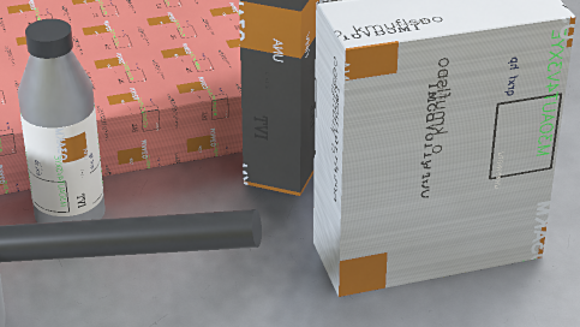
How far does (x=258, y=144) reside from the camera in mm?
971

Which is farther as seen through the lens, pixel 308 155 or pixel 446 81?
pixel 308 155

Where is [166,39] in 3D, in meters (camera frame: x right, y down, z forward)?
(-0.098, -0.099, 1.068)

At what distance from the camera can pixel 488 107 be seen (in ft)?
2.745

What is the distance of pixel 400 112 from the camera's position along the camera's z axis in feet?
2.689

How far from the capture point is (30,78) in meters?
0.890

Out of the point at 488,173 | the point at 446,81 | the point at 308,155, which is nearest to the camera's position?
the point at 446,81

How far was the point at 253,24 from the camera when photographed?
91.3cm

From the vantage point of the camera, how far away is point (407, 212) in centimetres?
86.8

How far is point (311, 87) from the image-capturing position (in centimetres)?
95.6

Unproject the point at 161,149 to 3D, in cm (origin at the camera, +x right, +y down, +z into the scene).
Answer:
(-9.6, -1.0, 100.7)

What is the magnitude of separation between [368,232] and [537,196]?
0.120 metres

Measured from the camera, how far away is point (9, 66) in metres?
1.033

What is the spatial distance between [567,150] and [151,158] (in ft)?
1.050

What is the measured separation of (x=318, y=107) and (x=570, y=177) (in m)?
0.243

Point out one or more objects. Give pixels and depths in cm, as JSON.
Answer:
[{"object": "box", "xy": [124, 42], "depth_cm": 106.3}, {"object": "bottle", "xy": [59, 128], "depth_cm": 89.9}]

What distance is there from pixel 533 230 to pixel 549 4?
16.7 centimetres
